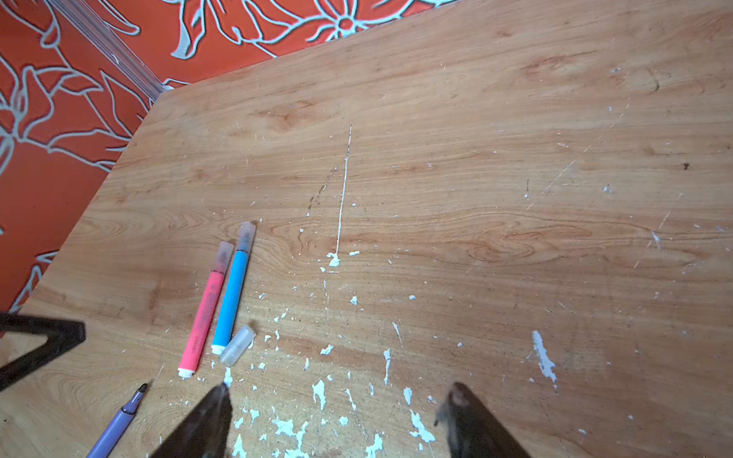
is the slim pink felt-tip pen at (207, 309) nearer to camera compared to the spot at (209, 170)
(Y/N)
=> Y.
